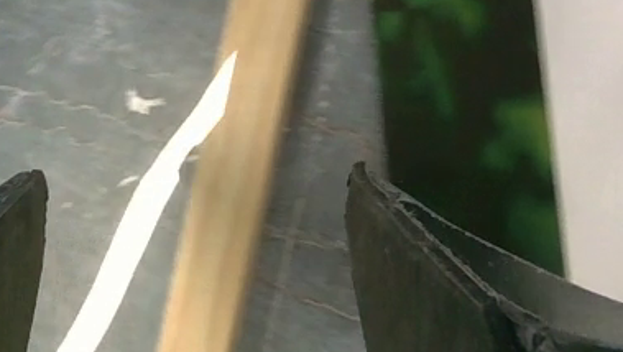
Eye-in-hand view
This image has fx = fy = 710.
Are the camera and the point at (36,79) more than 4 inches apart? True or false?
true

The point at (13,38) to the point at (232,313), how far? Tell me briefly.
approx 4.1 inches

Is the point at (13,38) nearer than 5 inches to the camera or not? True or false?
false

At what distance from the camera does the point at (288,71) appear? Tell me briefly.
7.2 inches or so.

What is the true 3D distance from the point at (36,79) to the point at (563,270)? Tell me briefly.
Somewhere around 6.0 inches.

